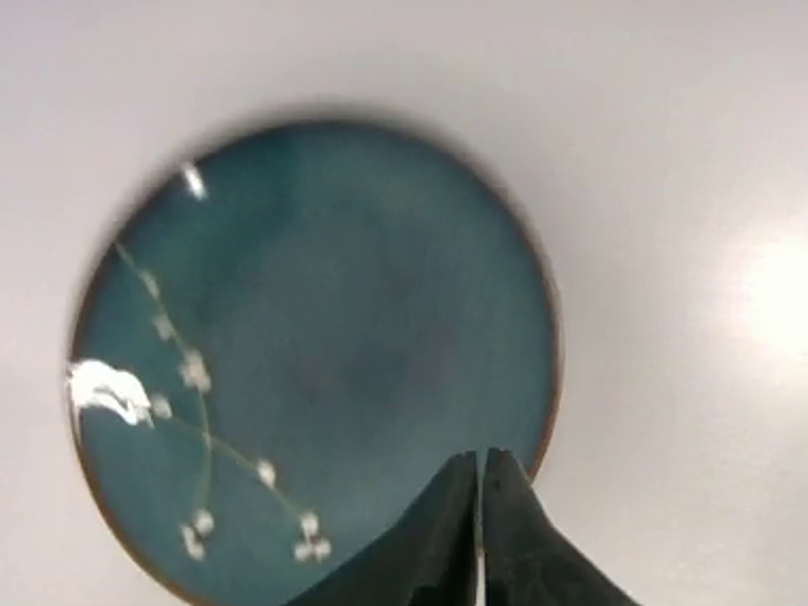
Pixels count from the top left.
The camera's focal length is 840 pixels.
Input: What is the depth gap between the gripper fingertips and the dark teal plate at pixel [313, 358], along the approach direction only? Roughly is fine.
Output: Approx. 15 centimeters.
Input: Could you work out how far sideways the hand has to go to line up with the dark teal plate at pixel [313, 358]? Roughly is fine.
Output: Left 8 centimeters.
